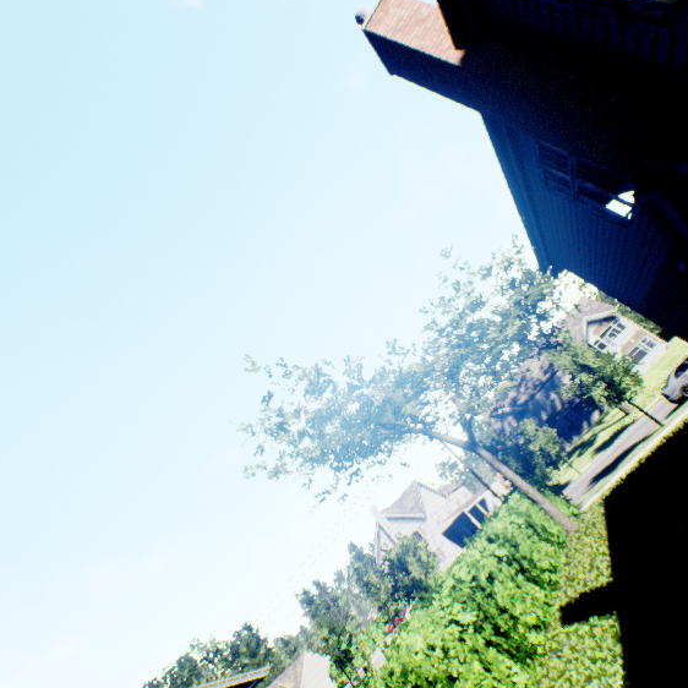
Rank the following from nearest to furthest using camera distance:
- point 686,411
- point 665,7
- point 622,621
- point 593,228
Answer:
point 665,7
point 622,621
point 593,228
point 686,411

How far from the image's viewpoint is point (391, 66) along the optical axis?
270 inches

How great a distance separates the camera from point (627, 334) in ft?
146

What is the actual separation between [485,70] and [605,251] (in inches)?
259

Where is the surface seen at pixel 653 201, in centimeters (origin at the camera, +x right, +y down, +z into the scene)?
(384, -176, 481)

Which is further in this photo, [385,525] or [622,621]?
[385,525]

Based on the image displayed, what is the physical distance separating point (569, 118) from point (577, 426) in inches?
2017

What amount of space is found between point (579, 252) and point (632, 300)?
8.21 feet

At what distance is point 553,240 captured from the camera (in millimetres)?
11664

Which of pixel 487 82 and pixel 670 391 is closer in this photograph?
pixel 487 82

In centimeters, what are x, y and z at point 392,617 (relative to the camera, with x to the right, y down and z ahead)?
(495, 2756, 3841)

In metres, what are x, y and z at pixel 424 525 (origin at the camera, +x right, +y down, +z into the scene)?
(10.97, 24.67, 51.97)

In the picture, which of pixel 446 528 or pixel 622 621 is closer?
pixel 622 621

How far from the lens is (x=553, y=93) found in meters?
4.66

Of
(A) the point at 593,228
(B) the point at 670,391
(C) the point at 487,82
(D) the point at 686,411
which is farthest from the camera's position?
(B) the point at 670,391

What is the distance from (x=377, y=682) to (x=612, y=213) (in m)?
10.3

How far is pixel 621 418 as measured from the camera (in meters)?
36.4

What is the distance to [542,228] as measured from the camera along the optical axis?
37.2 ft

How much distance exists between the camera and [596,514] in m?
14.2

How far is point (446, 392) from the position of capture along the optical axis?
2415 centimetres

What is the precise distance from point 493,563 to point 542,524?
19.3 feet

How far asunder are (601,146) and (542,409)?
5092 centimetres

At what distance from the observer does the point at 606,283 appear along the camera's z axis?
11926 mm
